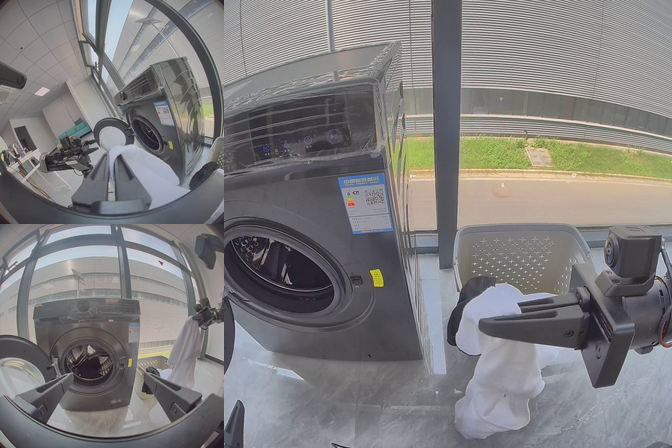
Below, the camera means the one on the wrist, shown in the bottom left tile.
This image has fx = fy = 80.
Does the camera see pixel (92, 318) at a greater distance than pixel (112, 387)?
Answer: No
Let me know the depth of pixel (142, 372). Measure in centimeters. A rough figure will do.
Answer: Approx. 56 cm
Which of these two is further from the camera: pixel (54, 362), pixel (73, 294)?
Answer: Pixel (73, 294)
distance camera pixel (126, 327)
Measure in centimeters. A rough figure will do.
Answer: Approx. 36 cm
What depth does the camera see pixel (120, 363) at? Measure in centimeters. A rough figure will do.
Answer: Approx. 38 cm
